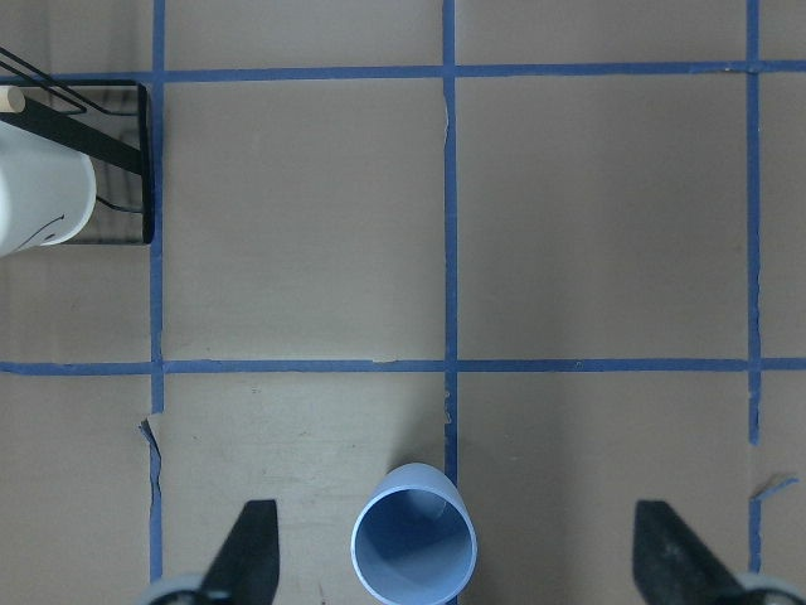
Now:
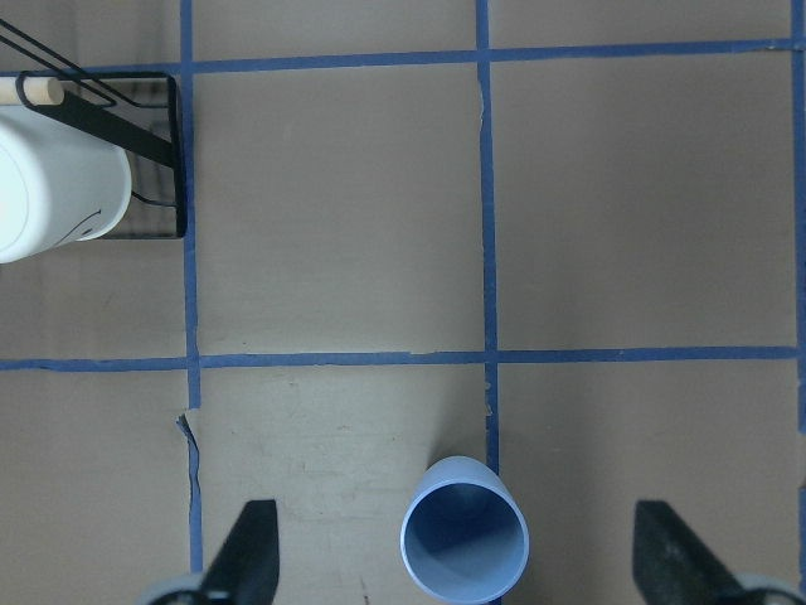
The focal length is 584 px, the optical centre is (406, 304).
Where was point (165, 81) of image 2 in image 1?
[136, 89]
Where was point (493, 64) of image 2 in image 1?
[458, 80]
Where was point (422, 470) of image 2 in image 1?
[381, 477]
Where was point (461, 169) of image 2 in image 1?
[425, 182]
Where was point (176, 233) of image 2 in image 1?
[143, 240]
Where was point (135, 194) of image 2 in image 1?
[102, 200]
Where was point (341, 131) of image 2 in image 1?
[308, 142]
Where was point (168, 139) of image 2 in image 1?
[137, 146]
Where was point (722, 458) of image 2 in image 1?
[675, 468]
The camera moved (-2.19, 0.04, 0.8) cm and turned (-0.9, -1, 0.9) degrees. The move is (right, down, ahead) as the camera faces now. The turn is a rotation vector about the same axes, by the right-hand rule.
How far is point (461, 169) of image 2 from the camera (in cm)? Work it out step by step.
Match in image 1: (425, 182)
Lens distortion: small
Without the rotation = (425, 182) rotated by (0.9, 1, -0.9) degrees = (433, 172)
Parallax in x = 433 − 461 = -28 px
Pixels from centre = 433 − 406 = 27 px
Depth = (focal length × move right − pixels from centre × move ahead) ÷ parallax = (584 × (-2.19) − 27 × 0.8) ÷ (-28) = (-1278.96 − 21.6) ÷ (-28) = -1300.56 ÷ (-28) = 46.4 cm
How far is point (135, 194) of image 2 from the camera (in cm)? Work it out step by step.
Match in image 1: (102, 200)
Lens distortion: small
Without the rotation = (102, 200) rotated by (0.9, 1, -0.9) degrees = (112, 196)
Parallax in x = 112 − 135 = -23 px
Pixels from centre = 112 − 406 = -294 px
Depth = (focal length × move right − pixels from centre × move ahead) ÷ parallax = (584 × (-2.19) − (-294) × 0.8) ÷ (-23) = (-1278.96 − (-235.2)) ÷ (-23) = -1043.76 ÷ (-23) = 45.4 cm
